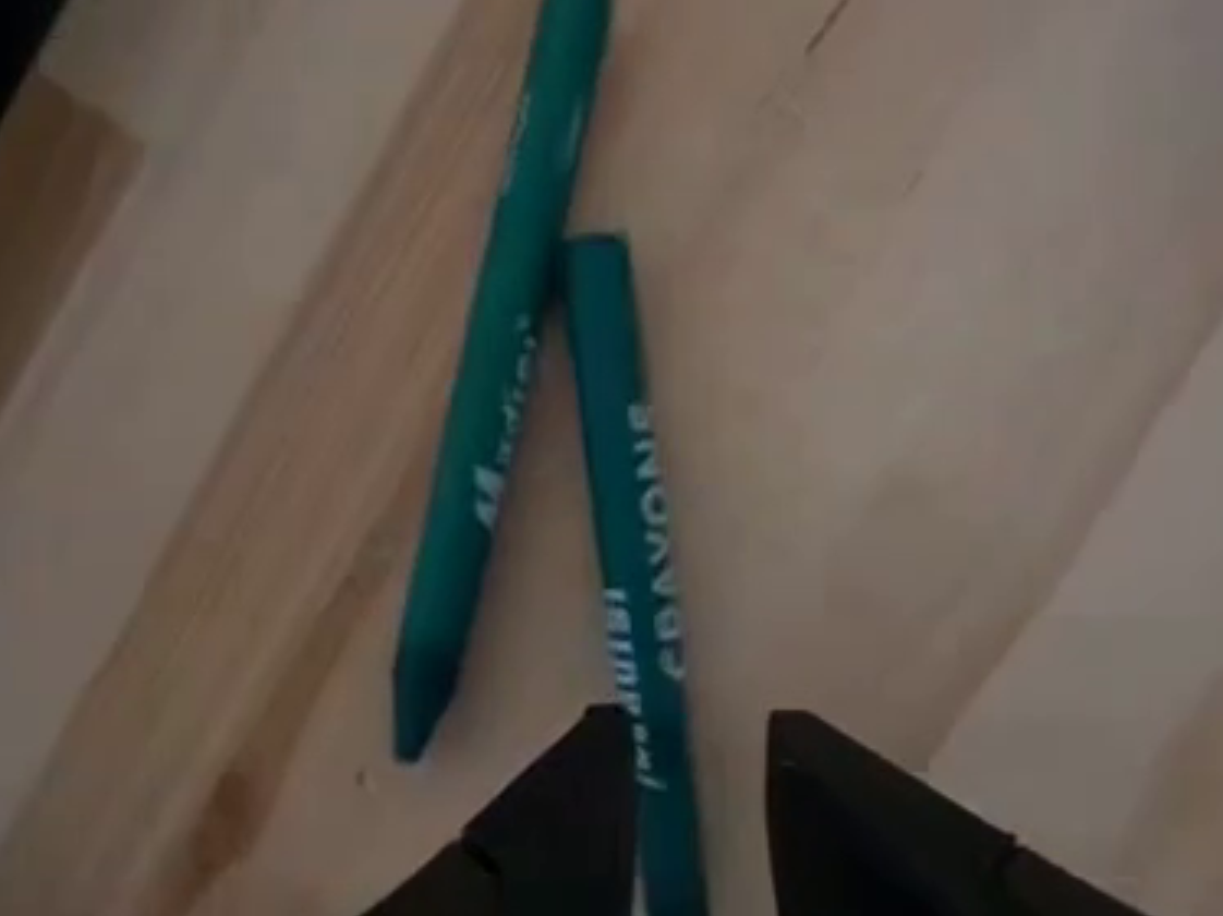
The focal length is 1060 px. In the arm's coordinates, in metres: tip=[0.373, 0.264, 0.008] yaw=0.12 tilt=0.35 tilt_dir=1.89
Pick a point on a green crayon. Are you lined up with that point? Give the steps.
Green crayon: pixel (639, 597)
Where the gripper would land: (717, 746)
Offset right in the picture: about -0.009 m
Offset up in the picture: about 0.018 m
Picture right, in the arm's axes = (cos(yaw), sin(yaw)) = (cos(0.12), sin(0.12)) = (0.993, 0.120)
Picture up, in the arm's axes = (-sin(yaw), cos(yaw)) = (-0.120, 0.993)
Move = offset right * picture right + offset up * picture up = -0.009 * (0.993, 0.120) + 0.018 * (-0.120, 0.993) = (-0.011, 0.017) m
Goal = tip + move = (0.373, 0.264) + (-0.011, 0.017) = (0.362, 0.281) m
Distance to move = sqrt((-0.011)^2 + 0.017^2) = 0.02025 m
Lined up (within 0.02 m)? 0.02025 >= 0.02, so no
